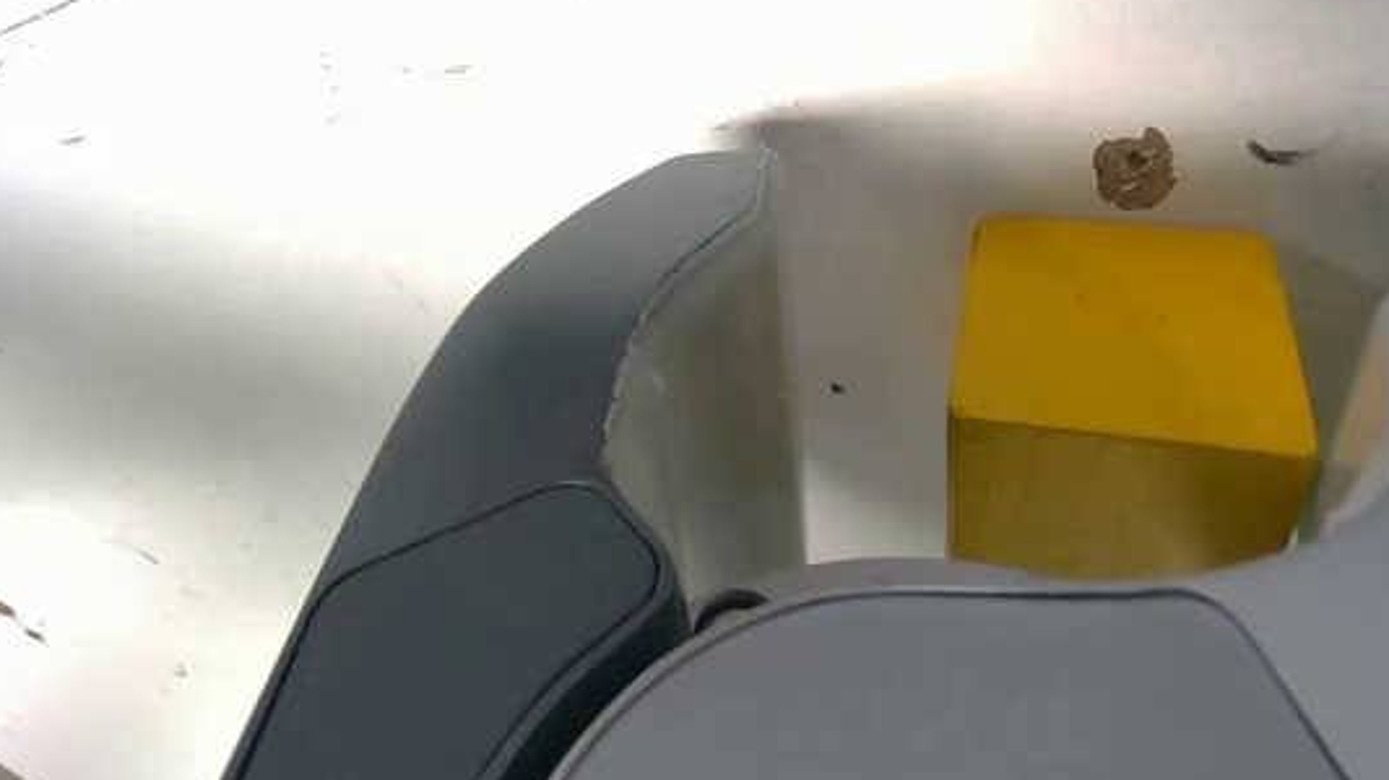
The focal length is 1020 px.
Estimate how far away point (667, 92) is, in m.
0.148
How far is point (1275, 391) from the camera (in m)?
0.111
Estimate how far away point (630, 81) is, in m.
0.149
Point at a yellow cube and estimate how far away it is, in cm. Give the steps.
Pixel: (1132, 427)
Edges: (953, 392), (1309, 412)
Apparent size = √((1309 − 953)² + (412 − 392)²) = 357 px
Actual size ≈ 3.8 cm
Distance from the camera = focal length × actual size / apparent size = 1020 × 3.8 / 357 = 10.9 cm
